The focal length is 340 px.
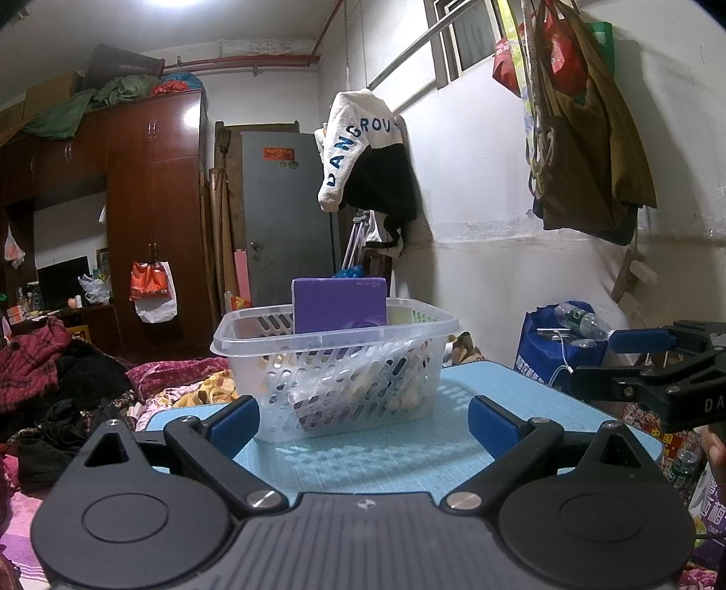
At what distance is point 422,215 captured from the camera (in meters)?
1.474

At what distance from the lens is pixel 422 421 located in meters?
0.404

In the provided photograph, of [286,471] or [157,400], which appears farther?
[157,400]

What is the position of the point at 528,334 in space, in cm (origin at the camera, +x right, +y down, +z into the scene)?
(43.4, 3.2, 81.9)

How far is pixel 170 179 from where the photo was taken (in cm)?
199.2

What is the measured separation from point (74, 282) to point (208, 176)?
1.447 m

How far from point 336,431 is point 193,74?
3.184 meters

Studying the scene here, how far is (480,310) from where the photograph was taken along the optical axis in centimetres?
120.6

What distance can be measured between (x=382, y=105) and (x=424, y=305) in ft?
4.570

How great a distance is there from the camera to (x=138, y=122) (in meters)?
1.772

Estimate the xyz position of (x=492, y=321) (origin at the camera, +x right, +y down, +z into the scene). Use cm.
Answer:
(45.5, -0.5, 114.6)

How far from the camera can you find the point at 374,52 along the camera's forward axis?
62.38 inches

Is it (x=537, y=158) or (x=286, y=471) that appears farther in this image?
(x=537, y=158)

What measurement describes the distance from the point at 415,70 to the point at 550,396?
5.071ft

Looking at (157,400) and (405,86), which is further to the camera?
(405,86)

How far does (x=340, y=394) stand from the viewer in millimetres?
369

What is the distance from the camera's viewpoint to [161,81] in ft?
6.049

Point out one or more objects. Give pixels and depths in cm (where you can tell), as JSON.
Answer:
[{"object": "glossy purple box", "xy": [339, 305], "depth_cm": 41.6}, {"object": "clear plastic basket", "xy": [334, 363]}, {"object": "white-and-black garment", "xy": [363, 154], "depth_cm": 131.0}]
